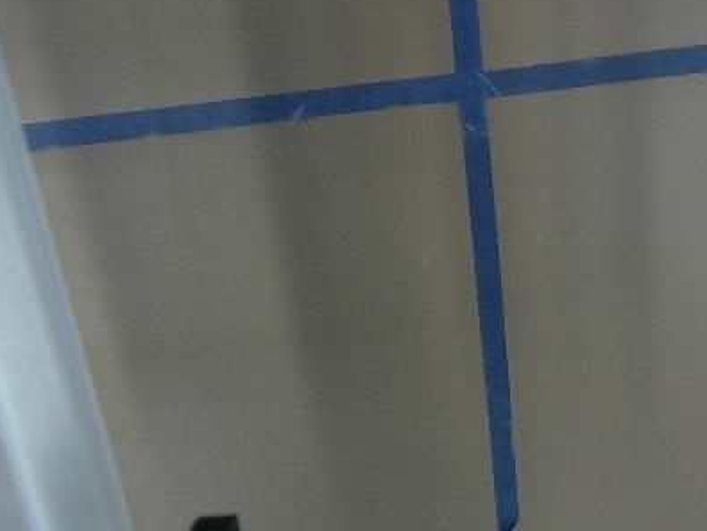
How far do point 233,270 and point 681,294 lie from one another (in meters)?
0.176

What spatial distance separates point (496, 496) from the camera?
14.15 inches

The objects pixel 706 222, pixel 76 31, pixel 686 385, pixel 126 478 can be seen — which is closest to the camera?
pixel 76 31

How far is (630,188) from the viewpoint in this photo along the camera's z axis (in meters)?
0.306

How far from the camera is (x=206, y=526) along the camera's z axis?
0.473ft

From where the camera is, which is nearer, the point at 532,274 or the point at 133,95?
the point at 133,95

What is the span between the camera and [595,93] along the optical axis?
0.293 meters

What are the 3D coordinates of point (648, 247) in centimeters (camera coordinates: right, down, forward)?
(11.5, -0.7, 31.5)

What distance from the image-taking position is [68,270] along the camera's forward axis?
1.063 ft

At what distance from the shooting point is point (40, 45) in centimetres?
29.3

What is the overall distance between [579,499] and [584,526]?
0.049 feet

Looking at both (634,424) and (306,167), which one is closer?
(306,167)

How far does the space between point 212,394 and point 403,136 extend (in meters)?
0.130

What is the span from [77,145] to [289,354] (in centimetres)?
11.1

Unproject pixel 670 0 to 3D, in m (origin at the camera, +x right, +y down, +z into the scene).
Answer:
(0.111, -0.093, 0.280)

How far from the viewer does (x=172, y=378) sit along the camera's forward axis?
34.1 cm

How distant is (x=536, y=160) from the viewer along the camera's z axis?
303 millimetres

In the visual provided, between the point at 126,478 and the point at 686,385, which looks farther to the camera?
the point at 126,478

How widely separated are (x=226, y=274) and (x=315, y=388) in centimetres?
6.0

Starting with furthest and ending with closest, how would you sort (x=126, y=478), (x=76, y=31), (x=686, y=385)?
1. (x=126, y=478)
2. (x=686, y=385)
3. (x=76, y=31)

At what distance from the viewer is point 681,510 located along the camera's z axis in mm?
361

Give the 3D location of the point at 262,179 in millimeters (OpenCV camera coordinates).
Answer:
(-33, -32, 309)

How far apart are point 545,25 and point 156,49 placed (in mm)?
135
